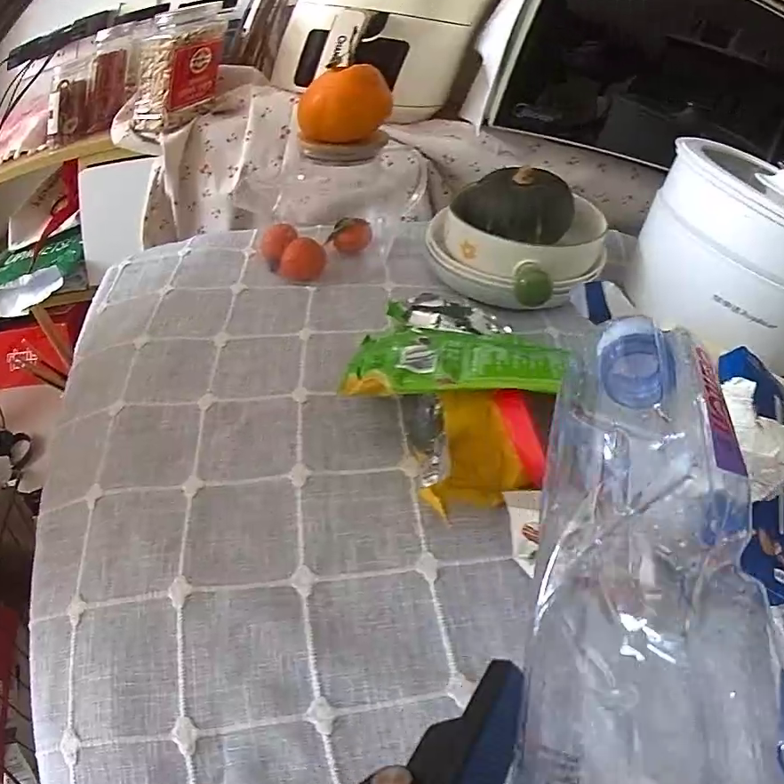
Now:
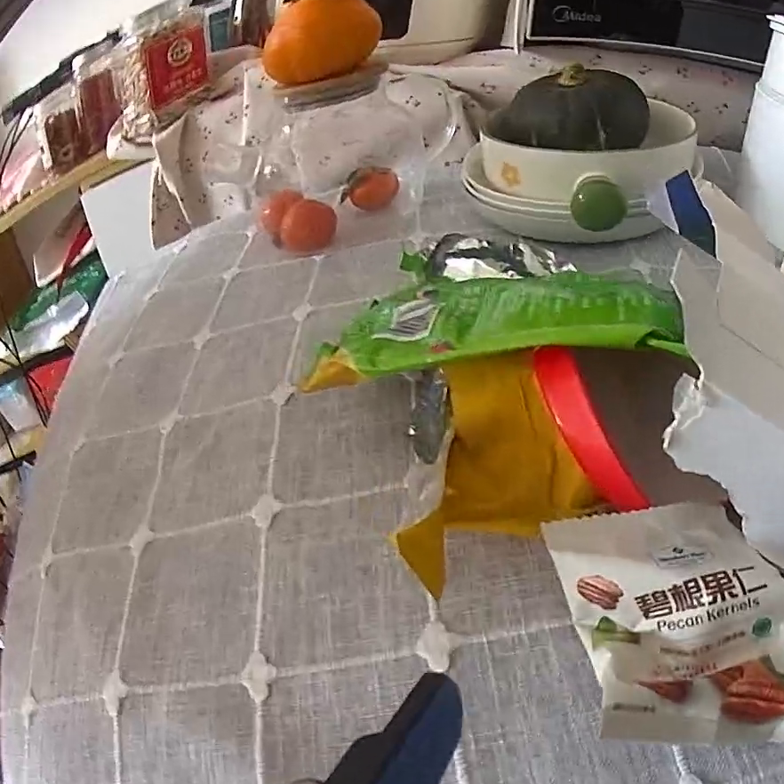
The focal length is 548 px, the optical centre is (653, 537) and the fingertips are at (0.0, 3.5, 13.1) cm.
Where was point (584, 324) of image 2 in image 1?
[533, 378]
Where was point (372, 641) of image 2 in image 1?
[384, 562]
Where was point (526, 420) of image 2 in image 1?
[487, 432]
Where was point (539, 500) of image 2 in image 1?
[493, 481]
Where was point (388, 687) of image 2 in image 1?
[398, 589]
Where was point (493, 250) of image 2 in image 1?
[453, 309]
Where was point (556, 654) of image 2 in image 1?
[502, 575]
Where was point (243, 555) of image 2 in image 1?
[283, 503]
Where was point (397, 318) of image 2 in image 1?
[405, 355]
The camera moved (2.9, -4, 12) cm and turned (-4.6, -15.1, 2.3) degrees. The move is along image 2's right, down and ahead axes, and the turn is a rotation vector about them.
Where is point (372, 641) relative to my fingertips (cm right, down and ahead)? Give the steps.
Match in image 1: (384, 562)
Lens distortion: noticeable, but triangulation still works here
Without the rotation = (384, 562) rotated by (4.6, 15.1, -2.3) degrees = (546, 525)
Shift in x = 546 − 372 = 174 px
Pixels from centre = 546 − 653 = -107 px
Depth = (focal length × move right − pixels from centre × move ahead) ÷ shift = (548 × 2.9 − (-107) × 12) ÷ 174 = (1589.2 − (-1284)) ÷ 174 = 2873.2 ÷ 174 = 16.5 cm
Right of the camera ≈ -9.5 cm
Down from the camera ≈ 3.5 cm
From the fingertips = (right, down, depth) − fingertips = (-9.5, 3.5, 16.5) − (0.0, 3.5, 13.1) = (-9.5, 0.0, 3.4) cm
If I closed now, would that point be between the fingertips? no
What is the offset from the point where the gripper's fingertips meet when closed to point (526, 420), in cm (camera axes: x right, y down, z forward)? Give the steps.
Match in image 1: (487, 432)
Lens distortion: small
Without the rotation = (487, 432) rotated by (4.6, 15.1, -2.3) degrees = (630, 395)
Shift in x = 630 − 526 = 104 px
Pixels from centre = 630 − 653 = -23 px
Depth = (focal length × move right − pixels from centre × move ahead) ÷ shift = (548 × 2.9 − (-23) × 12) ÷ 104 = (1589.2 − (-276)) ÷ 104 = 1865.2 ÷ 104 = 17.9 cm
Right of the camera ≈ -4.3 cm
Down from the camera ≈ -4.0 cm
From the fingertips = (right, down, depth) − fingertips = (-4.3, -4.0, 17.9) − (0.0, 3.5, 13.1) = (-4.3, -7.5, 4.8) cm
If I closed now, would that point be between the fingertips? no
